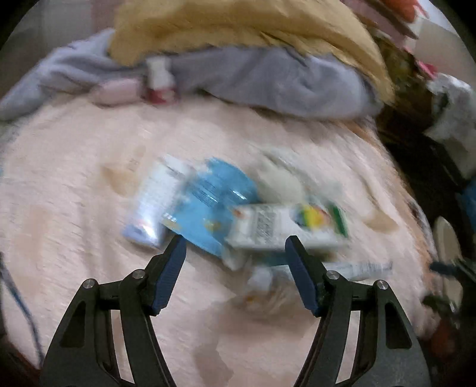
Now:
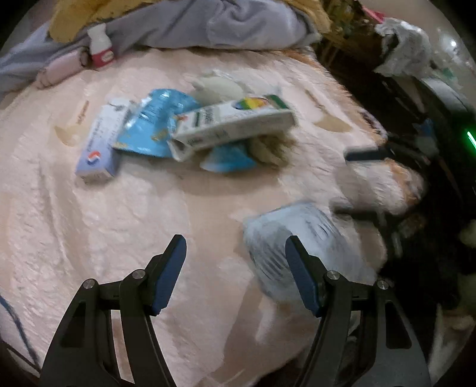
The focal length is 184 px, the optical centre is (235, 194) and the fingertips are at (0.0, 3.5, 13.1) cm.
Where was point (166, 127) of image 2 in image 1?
[221, 221]
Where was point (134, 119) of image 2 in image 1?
[189, 193]
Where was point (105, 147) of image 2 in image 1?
[155, 219]
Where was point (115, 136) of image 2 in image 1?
[167, 210]
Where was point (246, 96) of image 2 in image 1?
[306, 202]
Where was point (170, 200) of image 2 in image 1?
[215, 295]
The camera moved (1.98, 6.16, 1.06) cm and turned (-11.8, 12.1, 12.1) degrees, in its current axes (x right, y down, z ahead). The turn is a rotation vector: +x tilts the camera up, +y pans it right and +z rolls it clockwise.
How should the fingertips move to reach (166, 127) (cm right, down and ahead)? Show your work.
Same point in image 1: (221, 221)
Lens distortion: too large to triangulate
Depth ≈ 17.1 cm
Right of the camera ≈ -7.1 cm
Down from the camera ≈ -6.8 cm
From the fingertips = (right, down, depth) − fingertips = (-7.1, -6.8, 17.1) − (0.0, 3.5, 13.1) = (-7.1, -10.3, 4.0) cm
Between the fingers? no
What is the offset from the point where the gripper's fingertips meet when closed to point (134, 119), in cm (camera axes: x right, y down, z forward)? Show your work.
Same point in image 1: (189, 193)
Lens distortion: too large to triangulate
Depth ≈ 17.4 cm
Right of the camera ≈ -11.5 cm
Down from the camera ≈ -8.5 cm
From the fingertips = (right, down, depth) − fingertips = (-11.5, -8.5, 17.4) − (0.0, 3.5, 13.1) = (-11.5, -12.0, 4.3) cm
Between the fingers? no
